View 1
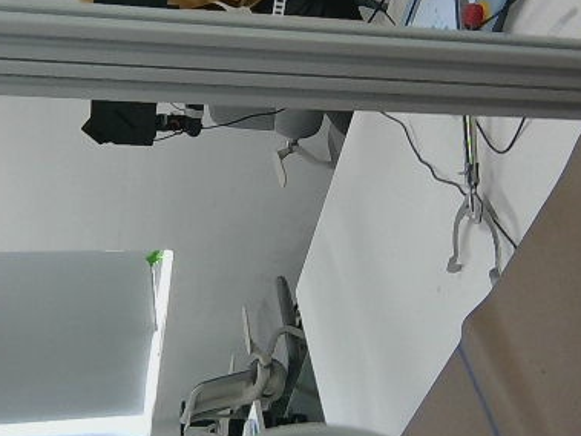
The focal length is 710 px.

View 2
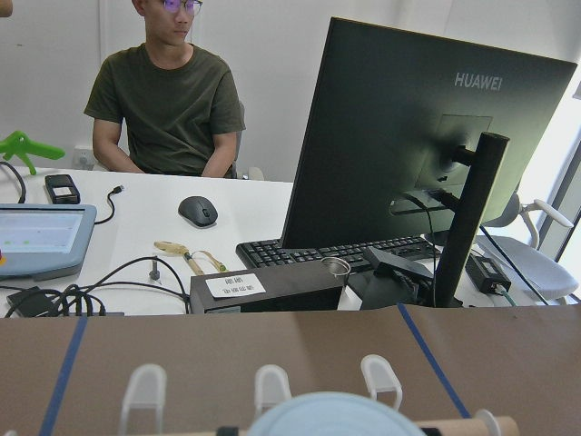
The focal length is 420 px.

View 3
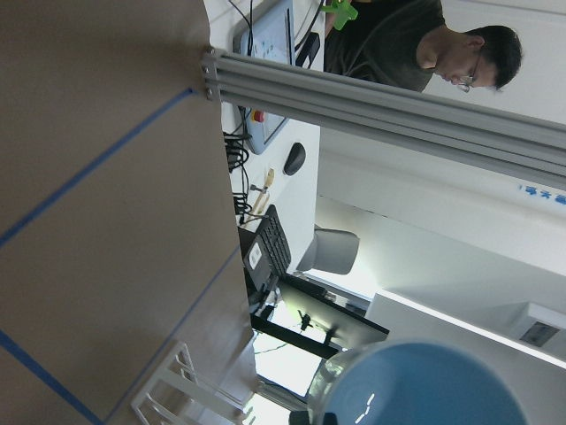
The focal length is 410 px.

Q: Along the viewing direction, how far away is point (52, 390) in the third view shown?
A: 490 millimeters
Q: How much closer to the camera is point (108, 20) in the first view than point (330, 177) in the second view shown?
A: 118 millimeters
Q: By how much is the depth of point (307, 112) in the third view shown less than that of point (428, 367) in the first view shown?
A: 673 millimeters
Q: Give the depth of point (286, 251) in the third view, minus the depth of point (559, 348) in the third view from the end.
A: 792 millimeters
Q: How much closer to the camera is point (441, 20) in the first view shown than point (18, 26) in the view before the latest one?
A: 810 millimeters
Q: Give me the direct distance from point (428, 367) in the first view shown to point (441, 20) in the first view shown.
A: 556 millimeters
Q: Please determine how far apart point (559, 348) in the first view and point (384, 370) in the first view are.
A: 674 millimeters
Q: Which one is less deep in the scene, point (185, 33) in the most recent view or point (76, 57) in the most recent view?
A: point (76, 57) in the most recent view
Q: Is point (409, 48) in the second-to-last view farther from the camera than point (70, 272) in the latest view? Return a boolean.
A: true
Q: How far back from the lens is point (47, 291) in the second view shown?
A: 545 millimeters
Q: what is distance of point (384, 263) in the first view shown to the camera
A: 1357 millimeters
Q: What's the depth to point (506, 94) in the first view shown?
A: 568 millimeters
